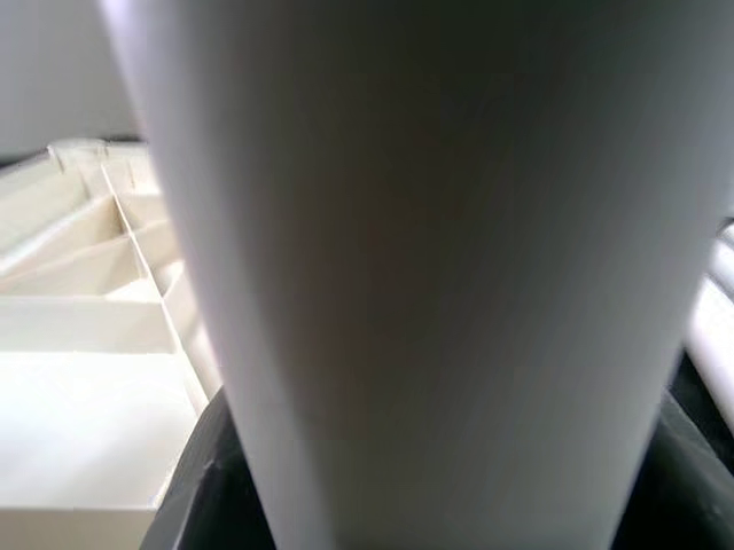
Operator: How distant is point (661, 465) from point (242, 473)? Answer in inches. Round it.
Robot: 2 inches
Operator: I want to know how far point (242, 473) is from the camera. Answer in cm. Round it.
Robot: 6 centimeters
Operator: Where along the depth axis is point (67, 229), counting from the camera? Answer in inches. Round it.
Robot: 13 inches
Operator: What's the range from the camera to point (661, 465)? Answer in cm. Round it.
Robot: 6 centimeters
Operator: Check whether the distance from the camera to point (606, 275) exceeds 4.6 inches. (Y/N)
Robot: N
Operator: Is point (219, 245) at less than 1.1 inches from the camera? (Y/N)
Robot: N
